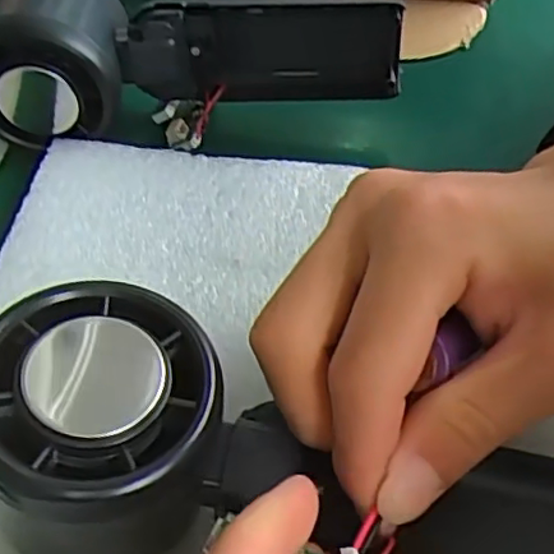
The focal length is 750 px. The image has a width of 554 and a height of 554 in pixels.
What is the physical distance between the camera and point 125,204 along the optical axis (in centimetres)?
27.4

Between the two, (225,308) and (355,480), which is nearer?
(355,480)

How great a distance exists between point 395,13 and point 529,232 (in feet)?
0.471

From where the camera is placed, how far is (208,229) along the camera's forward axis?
26.9cm

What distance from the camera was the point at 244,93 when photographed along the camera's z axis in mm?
312

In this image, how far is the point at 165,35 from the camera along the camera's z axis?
0.288 m

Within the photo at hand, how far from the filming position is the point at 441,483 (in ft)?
0.555

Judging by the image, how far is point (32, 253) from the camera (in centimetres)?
25.8

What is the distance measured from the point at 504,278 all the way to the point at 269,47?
170 millimetres

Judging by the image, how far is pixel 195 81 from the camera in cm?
31.2

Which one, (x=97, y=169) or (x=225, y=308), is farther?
(x=97, y=169)

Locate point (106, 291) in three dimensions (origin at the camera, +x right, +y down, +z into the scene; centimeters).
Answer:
(-4.1, 0.4, 18.2)

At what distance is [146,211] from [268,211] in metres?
0.044

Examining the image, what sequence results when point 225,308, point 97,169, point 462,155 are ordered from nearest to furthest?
1. point 225,308
2. point 97,169
3. point 462,155

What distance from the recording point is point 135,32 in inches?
11.41

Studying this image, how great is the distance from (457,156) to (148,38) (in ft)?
0.514

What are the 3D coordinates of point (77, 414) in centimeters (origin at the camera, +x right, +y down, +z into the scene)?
(-4.1, 2.8, 15.7)

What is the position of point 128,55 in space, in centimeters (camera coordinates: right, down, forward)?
(-5.7, -8.6, 29.4)

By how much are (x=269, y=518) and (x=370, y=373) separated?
0.123 feet

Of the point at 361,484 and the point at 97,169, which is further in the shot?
the point at 97,169

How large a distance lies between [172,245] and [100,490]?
12.4 centimetres

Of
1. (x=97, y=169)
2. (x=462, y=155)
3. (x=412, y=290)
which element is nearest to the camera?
(x=412, y=290)

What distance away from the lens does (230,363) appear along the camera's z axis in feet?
0.766
